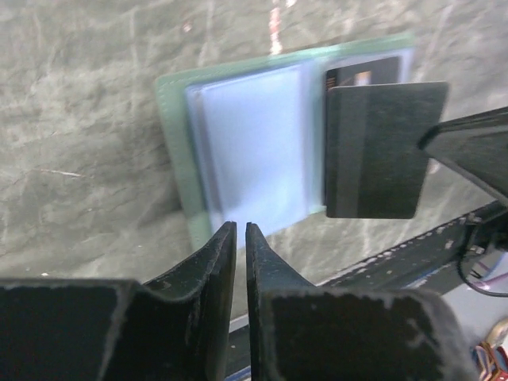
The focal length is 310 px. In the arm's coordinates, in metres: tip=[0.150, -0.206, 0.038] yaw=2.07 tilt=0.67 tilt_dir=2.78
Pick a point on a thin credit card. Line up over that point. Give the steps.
Thin credit card: pixel (379, 71)
Where the gripper would land: (232, 210)
Gap right in the image ≈ 0.094 m
Gap up in the image ≈ 0.066 m
Image right, in the arm's axes = (cos(yaw), sin(yaw)) = (cos(2.07), sin(2.07)) = (-0.479, 0.878)
Image up, in the arm's axes = (-sin(yaw), cos(yaw)) = (-0.878, -0.479)
Move = gap right × image right + gap up × image up = 0.094 × (-0.479, 0.878) + 0.066 × (-0.878, -0.479) = (-0.103, 0.051) m
Goal = tip + move = (0.150, -0.206) + (-0.103, 0.051) = (0.047, -0.155) m
Distance to move = √((-0.103)² + 0.051²) = 0.115 m
Lined up before the move (within 0.02 m)? 0.115 ≥ 0.02, so no
